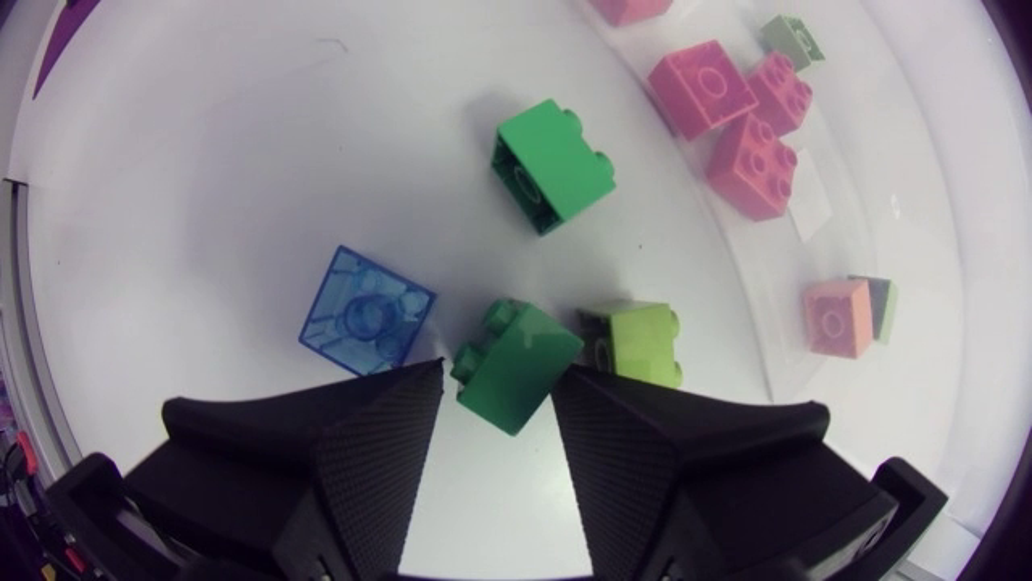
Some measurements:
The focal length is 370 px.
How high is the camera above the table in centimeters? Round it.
It's 12 centimetres up.

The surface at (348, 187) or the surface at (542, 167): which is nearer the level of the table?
It's the surface at (348, 187).

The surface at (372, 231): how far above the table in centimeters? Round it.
It's 0 centimetres up.

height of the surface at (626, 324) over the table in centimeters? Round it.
Its height is 3 centimetres.

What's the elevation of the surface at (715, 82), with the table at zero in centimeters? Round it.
It's 2 centimetres up.

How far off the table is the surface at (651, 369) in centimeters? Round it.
Its height is 3 centimetres.

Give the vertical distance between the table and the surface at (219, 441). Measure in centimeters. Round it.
It's 7 centimetres up.

